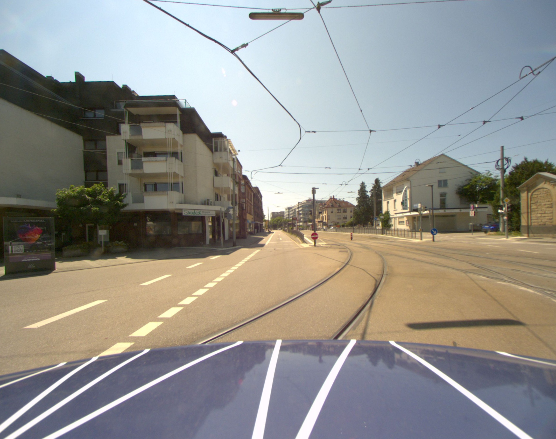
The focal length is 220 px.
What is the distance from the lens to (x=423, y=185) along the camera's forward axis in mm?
40586

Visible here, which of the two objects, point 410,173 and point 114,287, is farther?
point 410,173

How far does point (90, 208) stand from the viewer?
1400cm

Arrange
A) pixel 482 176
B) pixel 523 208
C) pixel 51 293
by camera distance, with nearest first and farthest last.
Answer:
pixel 51 293 < pixel 523 208 < pixel 482 176

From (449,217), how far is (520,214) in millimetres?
15798

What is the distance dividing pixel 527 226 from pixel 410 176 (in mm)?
23718

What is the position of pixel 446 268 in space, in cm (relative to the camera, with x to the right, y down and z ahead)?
(567, 165, 729)

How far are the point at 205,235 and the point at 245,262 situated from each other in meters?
11.5

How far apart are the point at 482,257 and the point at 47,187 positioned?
2708cm

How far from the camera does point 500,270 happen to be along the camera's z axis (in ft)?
21.9

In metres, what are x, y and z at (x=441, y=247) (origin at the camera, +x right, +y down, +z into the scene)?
(10.00, 1.75, 13.36)

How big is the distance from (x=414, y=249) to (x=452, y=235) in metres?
16.3

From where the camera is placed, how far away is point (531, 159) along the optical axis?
822 inches

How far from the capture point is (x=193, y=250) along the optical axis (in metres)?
18.0

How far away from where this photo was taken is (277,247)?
19.8 m

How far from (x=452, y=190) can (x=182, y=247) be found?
148ft

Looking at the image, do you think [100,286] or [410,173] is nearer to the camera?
[100,286]

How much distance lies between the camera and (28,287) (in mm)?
7368

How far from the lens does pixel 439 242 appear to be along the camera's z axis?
640 inches

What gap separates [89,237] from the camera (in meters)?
19.6

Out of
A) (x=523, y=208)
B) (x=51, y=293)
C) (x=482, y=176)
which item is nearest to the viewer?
(x=51, y=293)

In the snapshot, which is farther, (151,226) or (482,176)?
(482,176)

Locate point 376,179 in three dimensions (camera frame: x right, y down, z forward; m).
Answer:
(31.79, -12.65, 71.53)
